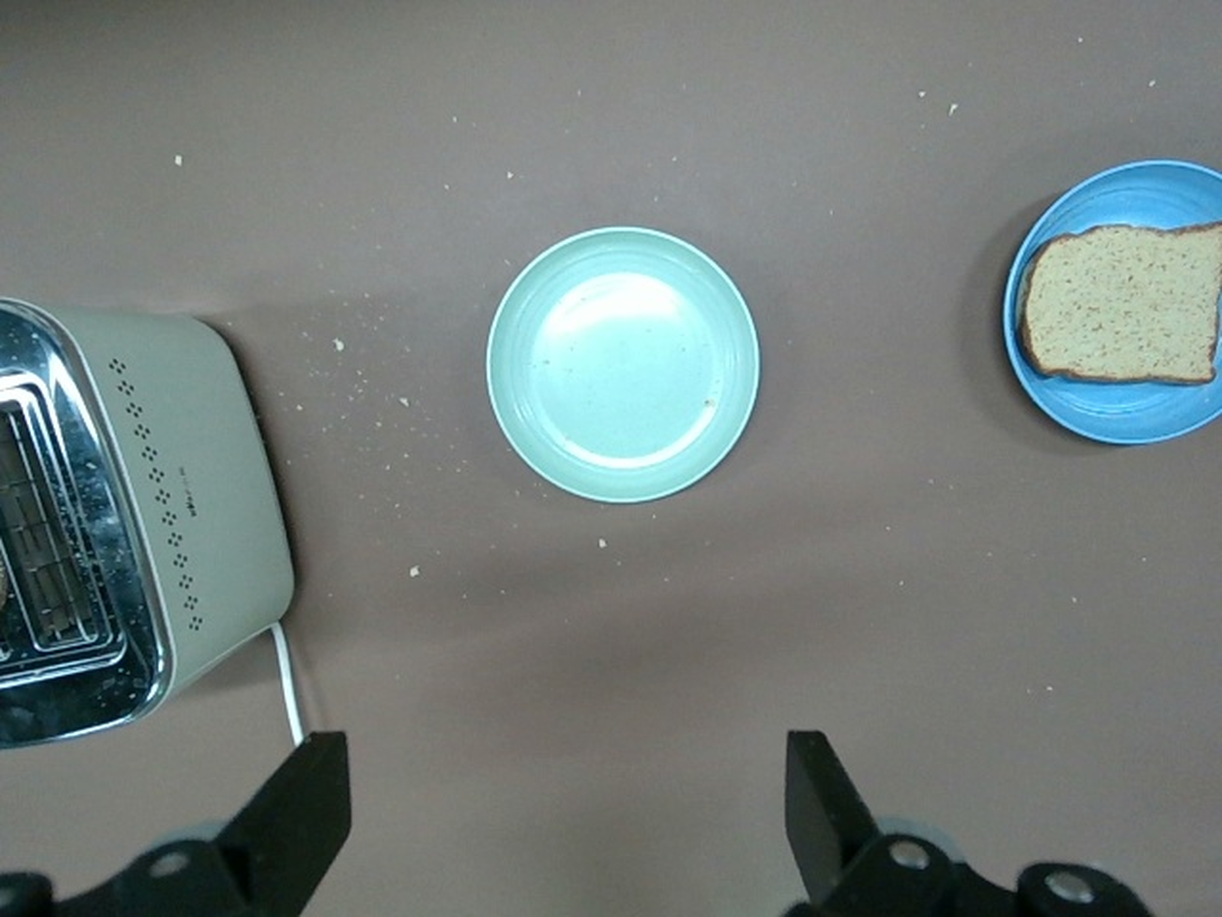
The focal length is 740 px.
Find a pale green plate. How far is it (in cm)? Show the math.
Location: (623, 363)
Endpoints: (623, 228), (623, 503)
Size in pixels = 503 - 228 = 275 px
Actual size: about 20.0 cm
Depth = focal length * actual size / size in pixels = 740 * 20.0 / 275 = 53.8 cm
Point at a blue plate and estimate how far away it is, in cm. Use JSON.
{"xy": [1131, 426], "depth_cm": 54.9}
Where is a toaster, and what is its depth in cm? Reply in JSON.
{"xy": [182, 488], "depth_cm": 45.0}
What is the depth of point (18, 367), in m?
0.387
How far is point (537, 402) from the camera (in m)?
0.559
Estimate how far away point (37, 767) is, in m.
0.619
